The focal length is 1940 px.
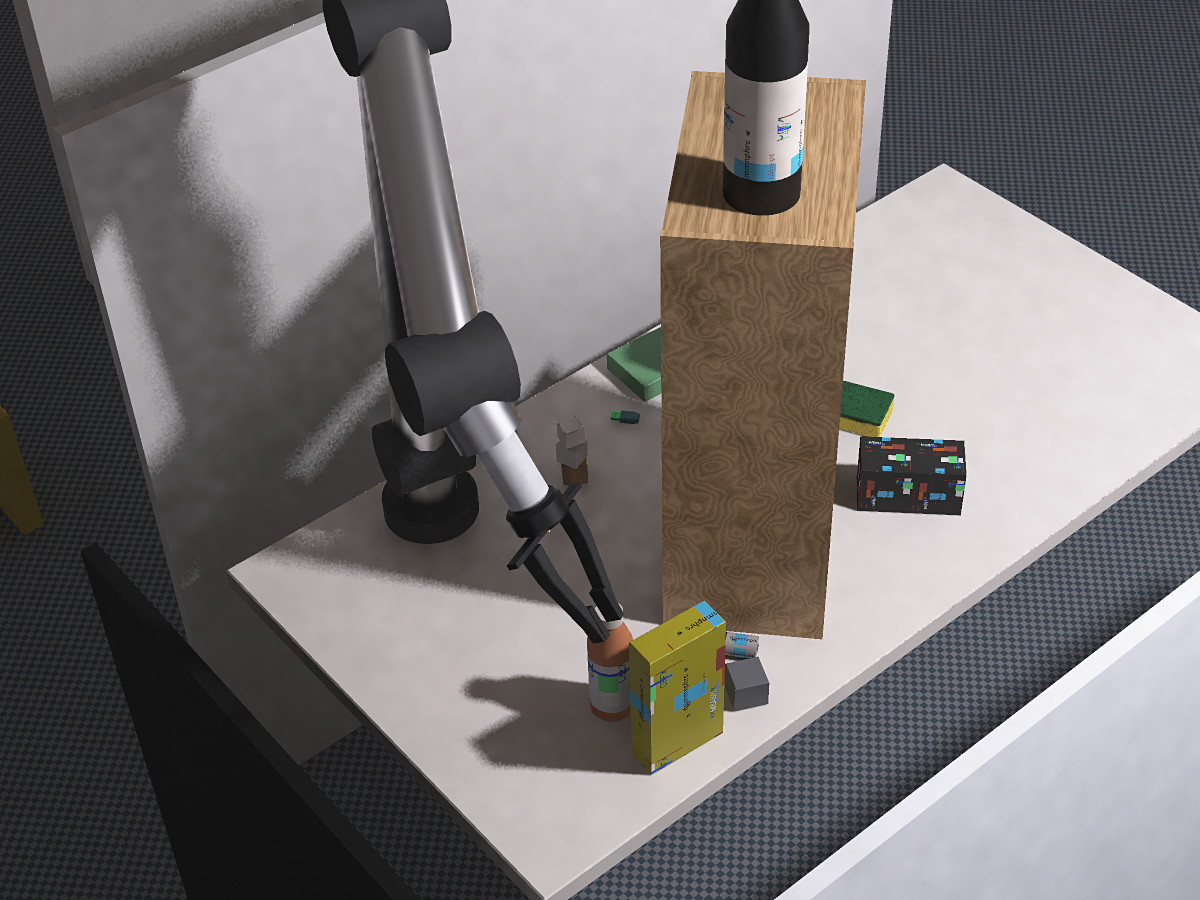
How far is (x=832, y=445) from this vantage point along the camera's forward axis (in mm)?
2003

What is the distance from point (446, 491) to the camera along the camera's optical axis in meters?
2.32

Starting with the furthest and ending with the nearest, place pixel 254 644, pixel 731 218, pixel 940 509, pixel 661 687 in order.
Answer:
1. pixel 254 644
2. pixel 940 509
3. pixel 661 687
4. pixel 731 218

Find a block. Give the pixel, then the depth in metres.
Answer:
(570,432), 2.350 metres

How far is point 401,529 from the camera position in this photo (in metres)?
2.33

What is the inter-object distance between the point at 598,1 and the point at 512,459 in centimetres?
85.3

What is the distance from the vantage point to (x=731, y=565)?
2148 millimetres

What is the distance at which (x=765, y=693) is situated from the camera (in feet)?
6.99

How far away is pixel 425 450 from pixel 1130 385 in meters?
0.93

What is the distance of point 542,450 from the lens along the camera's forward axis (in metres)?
2.45

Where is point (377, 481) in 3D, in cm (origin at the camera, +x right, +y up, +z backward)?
(-30.2, -4.3, -262.9)

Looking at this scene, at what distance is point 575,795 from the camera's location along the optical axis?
206.3cm

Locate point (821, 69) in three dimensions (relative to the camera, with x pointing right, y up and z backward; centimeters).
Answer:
(31.9, 54.8, -279.3)

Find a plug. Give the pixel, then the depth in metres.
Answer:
[626,417], 2.478 metres

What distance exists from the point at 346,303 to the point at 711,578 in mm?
599

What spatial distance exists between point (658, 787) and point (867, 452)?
1.688 ft

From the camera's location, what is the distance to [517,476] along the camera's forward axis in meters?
1.79

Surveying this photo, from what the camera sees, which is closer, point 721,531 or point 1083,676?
point 1083,676

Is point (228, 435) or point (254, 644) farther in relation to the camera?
point (254, 644)
